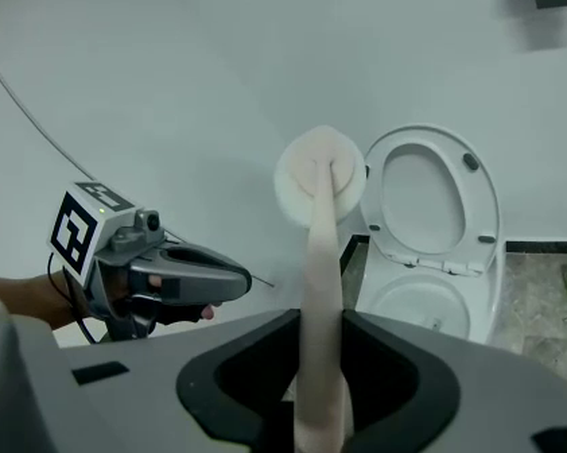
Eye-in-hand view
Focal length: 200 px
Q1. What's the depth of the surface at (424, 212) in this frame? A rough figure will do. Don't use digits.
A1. eighteen inches

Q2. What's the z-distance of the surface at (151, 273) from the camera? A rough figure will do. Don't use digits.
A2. six inches

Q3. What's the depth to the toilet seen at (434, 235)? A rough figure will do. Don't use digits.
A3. eighteen inches

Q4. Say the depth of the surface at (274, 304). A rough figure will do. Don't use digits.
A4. thirty-nine inches

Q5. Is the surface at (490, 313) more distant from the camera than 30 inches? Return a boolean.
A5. false

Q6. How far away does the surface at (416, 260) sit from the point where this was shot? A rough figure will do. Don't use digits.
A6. twenty-one inches

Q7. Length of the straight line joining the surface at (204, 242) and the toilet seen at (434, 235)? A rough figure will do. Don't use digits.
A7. thirty-one inches

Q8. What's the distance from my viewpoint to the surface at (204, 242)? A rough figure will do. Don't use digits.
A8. thirty-one inches

